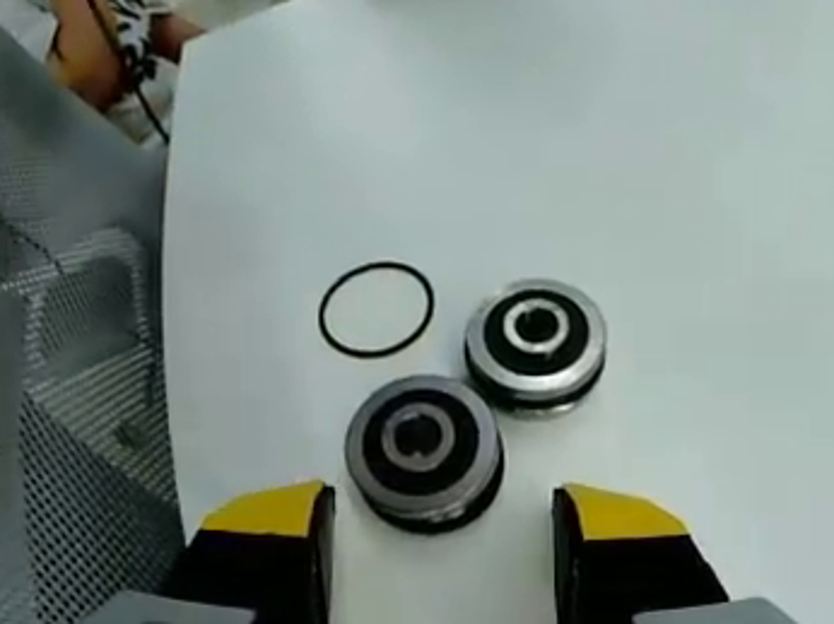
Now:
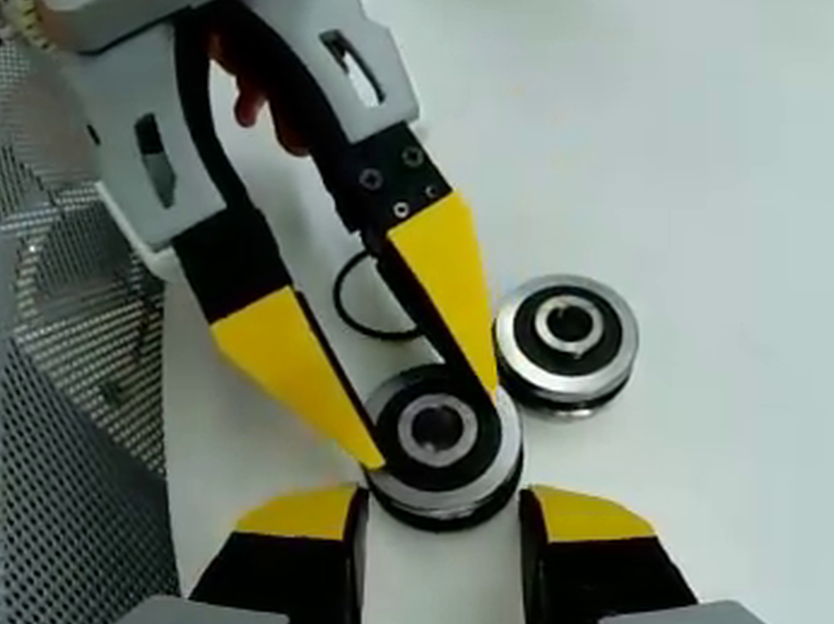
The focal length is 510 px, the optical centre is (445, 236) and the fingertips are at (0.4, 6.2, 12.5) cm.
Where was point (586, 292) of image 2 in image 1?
[551, 294]
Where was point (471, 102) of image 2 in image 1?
[436, 119]
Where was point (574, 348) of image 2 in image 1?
[543, 348]
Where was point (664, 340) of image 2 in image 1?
[634, 330]
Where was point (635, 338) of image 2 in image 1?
[602, 333]
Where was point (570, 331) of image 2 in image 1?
[537, 333]
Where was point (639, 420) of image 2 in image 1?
[617, 411]
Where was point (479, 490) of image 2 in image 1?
[461, 492]
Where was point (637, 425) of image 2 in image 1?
[615, 416]
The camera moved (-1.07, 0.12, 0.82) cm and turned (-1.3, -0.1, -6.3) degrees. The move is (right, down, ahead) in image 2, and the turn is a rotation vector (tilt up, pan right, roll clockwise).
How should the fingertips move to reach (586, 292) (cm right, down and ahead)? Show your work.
Same point in image 1: (551, 294)
Lens distortion: small
Without the rotation = (551, 294) rotated by (1.3, 0.1, 6.3) degrees = (545, 294)
Parallax in x = 545 - 586 = -41 px
Pixels from centre = 545 - 445 = 100 px
Depth = (focal length * move right - pixels from centre * move ahead) / parallax = (510 * (-1.07) - 100 * 0.82) / (-41) = (-545.7 - 82) / (-41) = -627.7 / (-41) = 15.3 cm
Right of the camera: about 4.4 cm
Down from the camera: about 1.7 cm
From the fingertips = (right, down, depth) - fingertips = (4.4, 1.7, 15.3) - (0.4, 6.2, 12.5) = (4.0, -4.5, 2.8) cm
Between the fingers? no
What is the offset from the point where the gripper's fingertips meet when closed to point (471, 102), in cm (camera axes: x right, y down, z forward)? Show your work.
Same point in image 1: (436, 119)
Lens distortion: small
Without the rotation = (436, 119) rotated by (1.3, 0.1, 6.3) degrees = (450, 107)
Parallax in x = 450 - 471 = -21 px
Pixels from centre = 450 - 445 = 5 px
Depth = (focal length * move right - pixels from centre * move ahead) / parallax = (510 * (-1.07) - 5 * 0.82) / (-21) = (-545.7 - 4.1) / (-21) = -549.8 / (-21) = 26.2 cm
Right of the camera: about 1.4 cm
Down from the camera: about -7.1 cm
From the fingertips = (right, down, depth) - fingertips = (1.4, -7.1, 26.2) - (0.4, 6.2, 12.5) = (1.0, -13.3, 13.7) cm
Between the fingers? no
